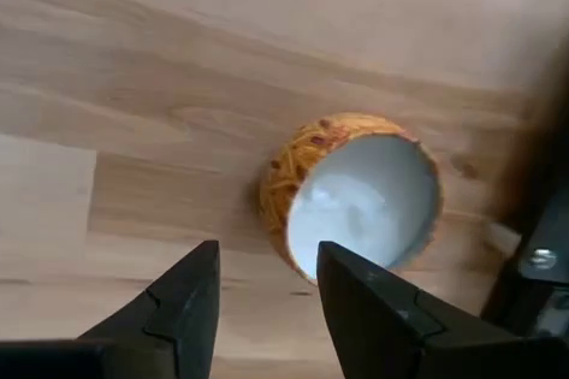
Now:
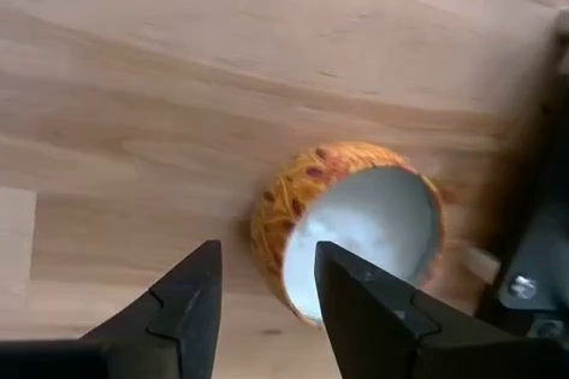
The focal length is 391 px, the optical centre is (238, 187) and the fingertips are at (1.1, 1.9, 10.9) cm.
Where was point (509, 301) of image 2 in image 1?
[528, 271]
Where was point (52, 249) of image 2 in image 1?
[107, 205]
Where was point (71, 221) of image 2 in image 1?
[125, 180]
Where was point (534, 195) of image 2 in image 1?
[555, 172]
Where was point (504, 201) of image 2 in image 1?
[526, 177]
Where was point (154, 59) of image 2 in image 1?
[204, 31]
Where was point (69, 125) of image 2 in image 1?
[127, 90]
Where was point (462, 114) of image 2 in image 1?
[488, 92]
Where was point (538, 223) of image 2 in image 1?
[559, 200]
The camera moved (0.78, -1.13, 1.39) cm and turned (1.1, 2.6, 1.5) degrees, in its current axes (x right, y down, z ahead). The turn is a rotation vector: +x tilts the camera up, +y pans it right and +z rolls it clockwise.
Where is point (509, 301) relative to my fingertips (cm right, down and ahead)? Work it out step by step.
In image 1: (528, 271)
Lens distortion: small
Corrected for the turn = (528, 271) rotated by (-1.1, -2.6, -1.5) degrees = (505, 269)
Disparity in y = 269 - 301 = -32 px
Pixels from centre = 269 - 187 = 82 px
Depth = (focal length * move down - pixels from centre * move ahead) / disparity = (391 * (-1.13) - 82 * 1.39) / (-32) = (-441.83 - 113.98) / (-32) = -555.81 / (-32) = 17.4 cm
Right of the camera = (x - centre x) * depth / focal length = (509 - 238) * 17.4 / 391 = 12.1 cm
Down from the camera = (y - centre y) * depth / focal length = (301 - 187) * 17.4 / 391 = 5.1 cm
Offset = (right, down, depth) - fingertips = (12.1, 5.1, 17.4) - (1.1, 1.9, 10.9) = (11.0, 3.2, 6.5) cm
Is that point where the fingertips would close? no
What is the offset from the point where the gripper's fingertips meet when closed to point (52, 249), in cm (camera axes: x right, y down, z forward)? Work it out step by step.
In image 1: (107, 205)
Lens distortion: small
Corrected for the turn = (107, 205) rotated by (-1.1, -2.6, -1.5) degrees = (87, 217)
Disparity in x = 87 - 52 = 35 px
Pixels from centre = 87 - 238 = -151 px
Depth = (focal length * move right - pixels from centre * move ahead) / disparity = (391 * 0.78 - (-151) * 1.39) / 35 = (304.98 - (-209.89)) / 35 = 514.87 / 35 = 14.7 cm
Right of the camera = (x - centre x) * depth / focal length = (52 - 238) * 14.7 / 391 = -7.0 cm
Down from the camera = (y - centre y) * depth / focal length = (249 - 187) * 14.7 / 391 = 2.3 cm
Offset = (right, down, depth) - fingertips = (-7.0, 2.3, 14.7) - (1.1, 1.9, 10.9) = (-8.1, 0.4, 3.8) cm
Is that point where the fingertips would close? no
